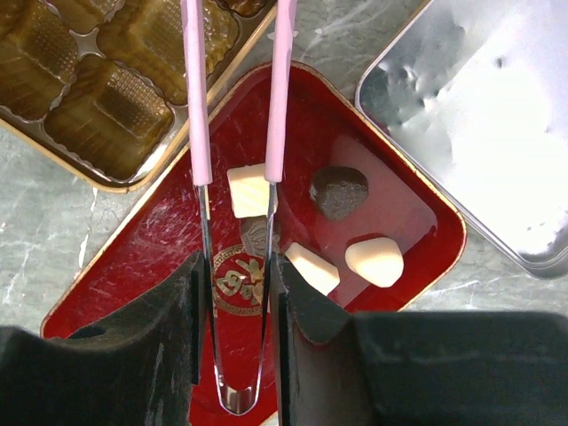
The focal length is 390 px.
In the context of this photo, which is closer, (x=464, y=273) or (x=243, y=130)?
(x=243, y=130)

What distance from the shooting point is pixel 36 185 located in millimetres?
213

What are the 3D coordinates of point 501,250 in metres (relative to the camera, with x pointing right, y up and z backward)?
(0.135, -0.023, -0.249)

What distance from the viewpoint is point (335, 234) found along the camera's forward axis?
245 millimetres

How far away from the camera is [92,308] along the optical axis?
247 mm

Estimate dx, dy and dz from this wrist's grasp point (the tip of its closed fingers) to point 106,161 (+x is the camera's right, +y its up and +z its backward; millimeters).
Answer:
(-63, 41, -19)

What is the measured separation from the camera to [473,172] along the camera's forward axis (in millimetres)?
236

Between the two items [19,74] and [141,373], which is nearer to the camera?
[141,373]

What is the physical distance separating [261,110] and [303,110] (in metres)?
0.02

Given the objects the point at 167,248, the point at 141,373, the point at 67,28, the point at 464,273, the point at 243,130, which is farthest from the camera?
the point at 464,273

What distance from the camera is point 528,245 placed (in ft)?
0.85

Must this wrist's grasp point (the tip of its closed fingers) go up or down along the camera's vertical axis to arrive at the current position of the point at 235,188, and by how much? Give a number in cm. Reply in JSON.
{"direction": "up", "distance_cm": 3.1}

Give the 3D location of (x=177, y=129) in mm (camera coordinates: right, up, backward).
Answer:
(-44, 34, -154)

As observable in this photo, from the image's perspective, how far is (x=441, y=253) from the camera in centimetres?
24.5

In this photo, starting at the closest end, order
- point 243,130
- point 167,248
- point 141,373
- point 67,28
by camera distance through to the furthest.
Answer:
point 141,373 < point 67,28 < point 243,130 < point 167,248

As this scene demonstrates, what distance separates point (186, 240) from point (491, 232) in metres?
0.19

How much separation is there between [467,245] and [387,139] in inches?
4.19

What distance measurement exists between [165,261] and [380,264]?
0.436 ft

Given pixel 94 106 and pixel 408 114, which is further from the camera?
pixel 408 114

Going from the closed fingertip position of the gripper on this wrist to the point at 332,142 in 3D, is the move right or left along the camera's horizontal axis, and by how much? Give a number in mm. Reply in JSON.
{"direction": "right", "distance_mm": 44}

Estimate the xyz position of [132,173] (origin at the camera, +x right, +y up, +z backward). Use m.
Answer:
(-0.068, 0.018, -0.168)

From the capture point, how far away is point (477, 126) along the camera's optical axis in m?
0.23

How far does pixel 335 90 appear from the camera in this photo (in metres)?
0.19

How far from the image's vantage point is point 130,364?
0.168 ft

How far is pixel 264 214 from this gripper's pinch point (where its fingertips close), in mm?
71

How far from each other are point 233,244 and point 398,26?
0.497ft

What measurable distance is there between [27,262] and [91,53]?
15.6 cm
